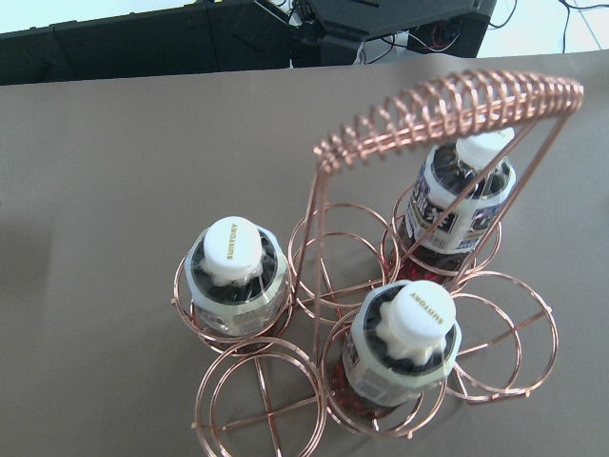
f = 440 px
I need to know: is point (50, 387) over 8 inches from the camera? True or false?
true
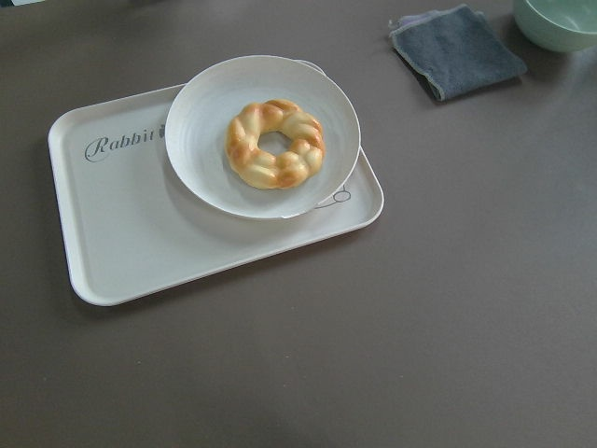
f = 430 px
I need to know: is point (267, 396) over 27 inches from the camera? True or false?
false
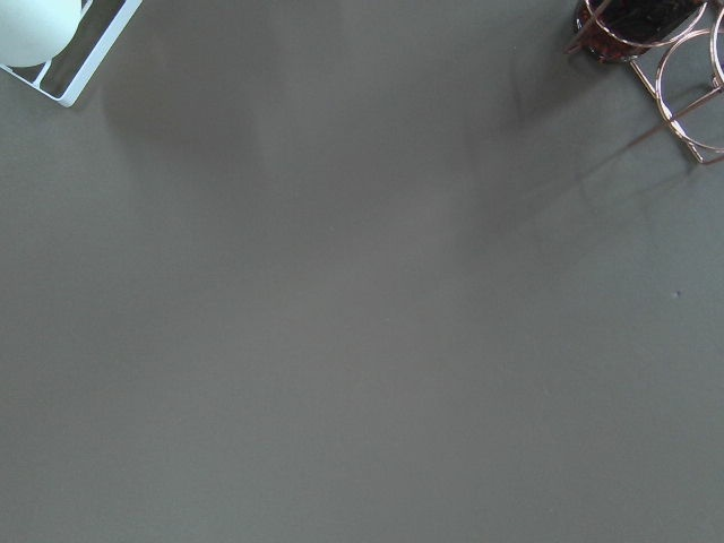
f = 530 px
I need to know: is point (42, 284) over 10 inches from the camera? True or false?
true
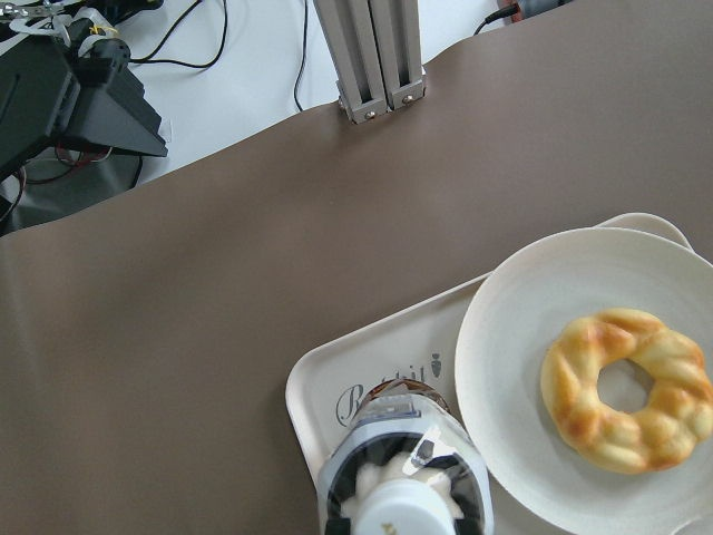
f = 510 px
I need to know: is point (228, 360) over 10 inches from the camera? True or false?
true
